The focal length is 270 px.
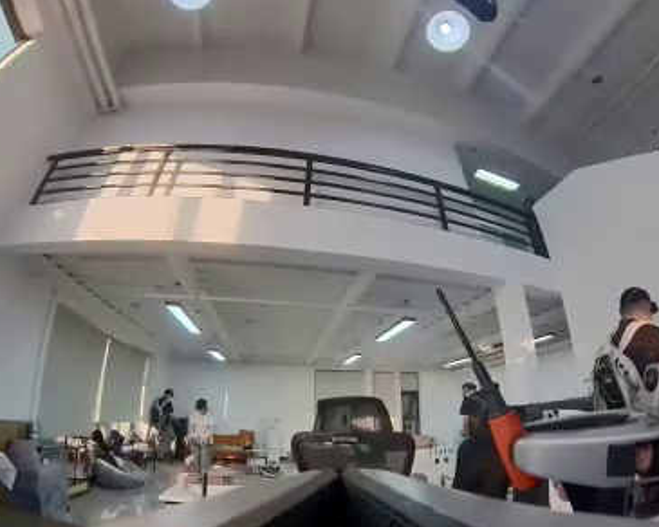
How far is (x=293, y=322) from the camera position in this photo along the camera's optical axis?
15.222 ft

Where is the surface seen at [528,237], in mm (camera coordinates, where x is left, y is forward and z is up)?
(-2957, 3640, 541)

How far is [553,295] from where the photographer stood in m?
2.960

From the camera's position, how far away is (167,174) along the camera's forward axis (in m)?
2.707

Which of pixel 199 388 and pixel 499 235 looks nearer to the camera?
pixel 499 235

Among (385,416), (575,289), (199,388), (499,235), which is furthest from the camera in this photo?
(199,388)

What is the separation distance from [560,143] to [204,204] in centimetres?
665.1

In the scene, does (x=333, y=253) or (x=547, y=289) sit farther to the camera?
(x=547, y=289)

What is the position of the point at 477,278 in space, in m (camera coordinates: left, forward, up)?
(-1.613, 2.773, -0.108)

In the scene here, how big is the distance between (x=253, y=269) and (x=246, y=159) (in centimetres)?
124.3

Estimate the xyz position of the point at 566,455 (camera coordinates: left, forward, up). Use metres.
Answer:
(-0.133, 0.094, -0.097)

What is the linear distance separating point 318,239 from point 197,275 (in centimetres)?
174.4

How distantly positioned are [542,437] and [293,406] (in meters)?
6.111

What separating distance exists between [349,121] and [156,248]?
119.85 inches

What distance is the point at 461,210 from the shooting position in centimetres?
344.6

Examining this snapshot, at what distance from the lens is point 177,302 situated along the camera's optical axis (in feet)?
10.979

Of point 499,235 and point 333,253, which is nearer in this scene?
point 333,253

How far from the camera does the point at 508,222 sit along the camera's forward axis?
12.241 feet

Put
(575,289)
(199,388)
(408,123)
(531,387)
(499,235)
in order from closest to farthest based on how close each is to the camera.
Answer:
(531,387)
(575,289)
(499,235)
(408,123)
(199,388)

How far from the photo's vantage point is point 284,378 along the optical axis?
5649 millimetres

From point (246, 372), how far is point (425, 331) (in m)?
3.971

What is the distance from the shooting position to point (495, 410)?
150 millimetres

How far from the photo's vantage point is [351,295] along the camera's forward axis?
358.5 cm
